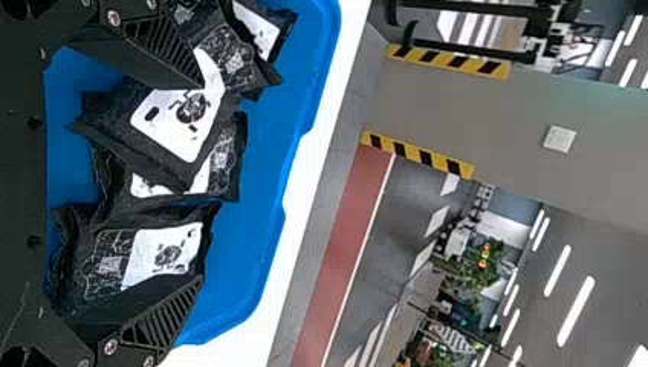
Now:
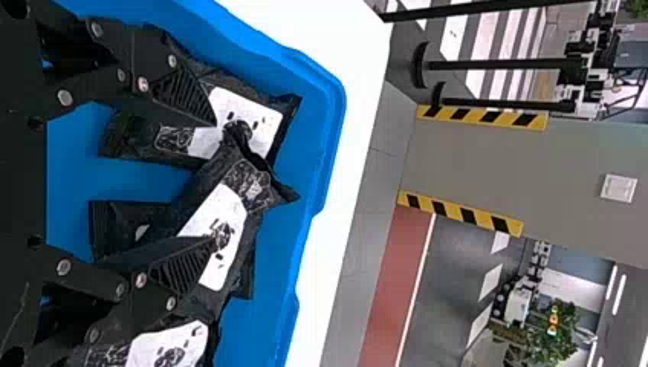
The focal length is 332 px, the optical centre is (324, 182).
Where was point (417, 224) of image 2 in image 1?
[377, 163]
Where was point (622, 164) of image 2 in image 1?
[567, 117]
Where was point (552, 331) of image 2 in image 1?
[483, 263]
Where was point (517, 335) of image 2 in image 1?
[453, 267]
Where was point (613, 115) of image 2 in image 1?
[566, 71]
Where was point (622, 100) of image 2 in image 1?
[576, 57]
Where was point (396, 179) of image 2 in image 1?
[361, 119]
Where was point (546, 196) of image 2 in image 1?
[497, 143]
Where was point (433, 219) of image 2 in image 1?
[392, 160]
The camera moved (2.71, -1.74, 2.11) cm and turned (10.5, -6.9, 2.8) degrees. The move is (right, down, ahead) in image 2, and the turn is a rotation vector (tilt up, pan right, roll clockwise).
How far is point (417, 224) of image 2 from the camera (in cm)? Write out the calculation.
In image 1: (377, 163)
Lens distortion: small
Corrected for the turn = (377, 163) rotated by (-10.5, 6.9, -2.8) degrees = (420, 221)
Disparity in x = 420 − 417 = 3 px, too small to triangulate
Depth by eye ≈ 292.4 cm
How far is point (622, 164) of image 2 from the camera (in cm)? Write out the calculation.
In image 1: (567, 117)
Lens distortion: small
Corrected for the turn = (567, 117) rotated by (-10.5, 6.9, -2.8) degrees = (625, 162)
Disparity in x = 625 − 622 = 3 px, too small to triangulate
Depth by eye ≈ 166.3 cm
